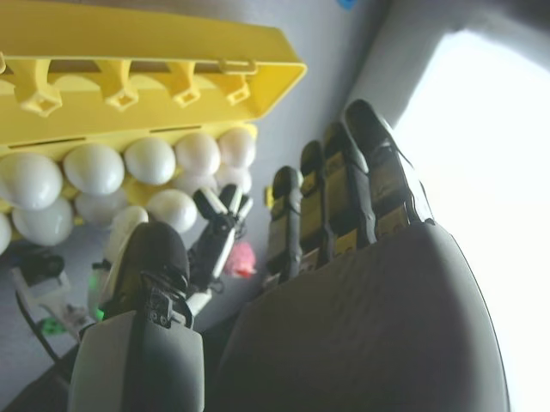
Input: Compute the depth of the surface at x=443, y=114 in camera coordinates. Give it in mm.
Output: 323 mm
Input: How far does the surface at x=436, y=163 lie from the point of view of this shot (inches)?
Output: 14.2 in
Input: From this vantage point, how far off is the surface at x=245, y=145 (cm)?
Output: 29.0 cm
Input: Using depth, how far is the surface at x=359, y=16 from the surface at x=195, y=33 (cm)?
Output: 22.5 cm
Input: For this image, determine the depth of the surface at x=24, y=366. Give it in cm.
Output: 41.4 cm
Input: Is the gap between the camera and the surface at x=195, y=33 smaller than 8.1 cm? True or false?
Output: false
